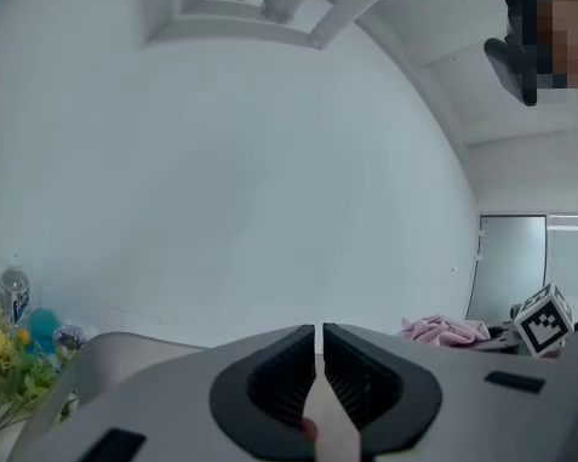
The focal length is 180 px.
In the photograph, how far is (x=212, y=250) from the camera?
0.473 metres

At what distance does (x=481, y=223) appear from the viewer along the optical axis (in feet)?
5.707

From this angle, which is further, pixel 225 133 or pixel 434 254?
pixel 434 254

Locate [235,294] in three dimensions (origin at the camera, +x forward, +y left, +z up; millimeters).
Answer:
(498, 152, -176)

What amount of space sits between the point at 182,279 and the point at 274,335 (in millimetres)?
443

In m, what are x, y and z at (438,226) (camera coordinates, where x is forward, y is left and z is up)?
(1.075, -1.081, 0.033)

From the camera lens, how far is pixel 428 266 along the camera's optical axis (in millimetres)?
1007

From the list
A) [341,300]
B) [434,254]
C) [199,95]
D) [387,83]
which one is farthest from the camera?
[434,254]

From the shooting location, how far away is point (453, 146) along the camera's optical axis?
135.1cm

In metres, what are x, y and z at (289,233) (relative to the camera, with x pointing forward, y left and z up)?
(0.565, 0.000, -0.008)

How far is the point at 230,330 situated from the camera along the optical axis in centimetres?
48.9

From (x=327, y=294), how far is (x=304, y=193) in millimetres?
368

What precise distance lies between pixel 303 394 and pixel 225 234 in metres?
0.446

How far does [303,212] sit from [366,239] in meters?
0.322

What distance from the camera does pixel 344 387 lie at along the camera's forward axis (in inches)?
3.05

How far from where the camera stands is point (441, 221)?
1.105m

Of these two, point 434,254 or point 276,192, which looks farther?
point 434,254

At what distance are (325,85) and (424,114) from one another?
1035 mm

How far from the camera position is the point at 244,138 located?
0.498m

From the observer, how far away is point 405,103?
90.0 centimetres

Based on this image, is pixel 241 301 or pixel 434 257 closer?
pixel 241 301

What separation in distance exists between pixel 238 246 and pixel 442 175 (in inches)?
63.03

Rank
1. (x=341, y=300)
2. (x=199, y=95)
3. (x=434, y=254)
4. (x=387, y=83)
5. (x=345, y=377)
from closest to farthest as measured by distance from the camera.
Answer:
(x=345, y=377) → (x=199, y=95) → (x=341, y=300) → (x=387, y=83) → (x=434, y=254)
